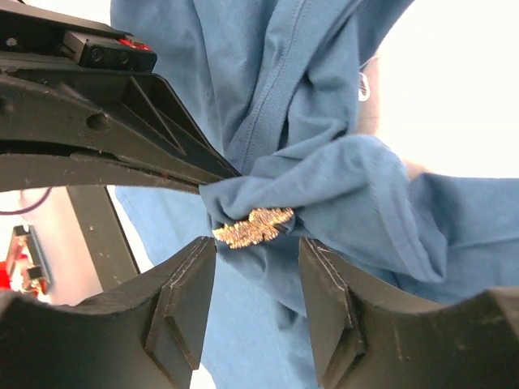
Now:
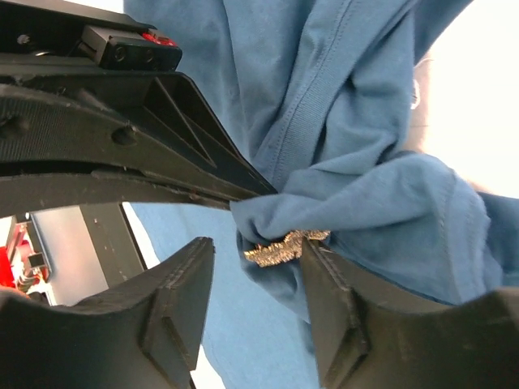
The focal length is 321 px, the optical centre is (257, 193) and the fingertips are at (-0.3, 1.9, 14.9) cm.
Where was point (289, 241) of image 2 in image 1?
[254, 221]
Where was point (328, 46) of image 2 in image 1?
[287, 48]
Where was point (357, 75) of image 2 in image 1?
[312, 72]
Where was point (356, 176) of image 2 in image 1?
[307, 156]
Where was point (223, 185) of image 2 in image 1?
[191, 170]
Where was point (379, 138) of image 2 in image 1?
[331, 125]
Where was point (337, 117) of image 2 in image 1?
[297, 109]
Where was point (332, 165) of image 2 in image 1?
[291, 151]
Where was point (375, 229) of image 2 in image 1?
[326, 202]
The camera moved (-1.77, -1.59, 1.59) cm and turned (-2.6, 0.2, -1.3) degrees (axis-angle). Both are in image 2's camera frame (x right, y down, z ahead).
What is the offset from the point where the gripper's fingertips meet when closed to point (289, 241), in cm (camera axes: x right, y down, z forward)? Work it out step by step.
Same point in image 1: (254, 221)
Lens distortion: small
Without the rotation = (254, 221) rotated by (2.6, -0.2, 1.3) degrees = (252, 206)
Disparity in x = 252 - 289 = -37 px
Pixels from centre = 252 - 257 = -5 px
Depth = (focal length × move right - pixels from centre × move ahead) / disparity = (321 × (-1.77) - (-5) × 1.59) / (-37) = (-568.17 - (-7.95)) / (-37) = -560.22 / (-37) = 15.1 cm
Right of the camera = (x - centre x) × depth / focal length = (289 - 257) × 15.1 / 321 = 1.5 cm
Down from the camera = (y - centre y) × depth / focal length = (241 - 193) × 15.1 / 321 = 2.3 cm
From the fingertips = (right, down, depth) - fingertips = (1.5, 2.3, 15.1) - (-0.3, 1.9, 14.9) = (1.8, 0.4, 0.2) cm
If I closed now, would that point be between the fingertips? yes
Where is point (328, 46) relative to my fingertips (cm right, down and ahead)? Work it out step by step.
Same point in image 1: (287, 48)
Lens distortion: small
Without the rotation = (287, 48) rotated by (2.6, -0.2, 1.3) degrees = (290, 31)
Disparity in x = 290 - 328 = -38 px
Pixels from centre = 290 - 257 = 33 px
Depth = (focal length × move right - pixels from centre × move ahead) / disparity = (321 × (-1.77) - 33 × 1.59) / (-38) = (-568.17 - 52.47) / (-38) = -620.64 / (-38) = 16.3 cm
Right of the camera = (x - centre x) × depth / focal length = (328 - 257) × 16.3 / 321 = 3.6 cm
Down from the camera = (y - centre y) × depth / focal length = (46 - 193) × 16.3 / 321 = -7.5 cm
From the fingertips = (right, down, depth) - fingertips = (3.6, -7.5, 16.3) - (-0.3, 1.9, 14.9) = (3.9, -9.4, 1.4) cm
If I closed now, would that point be between the fingertips? no
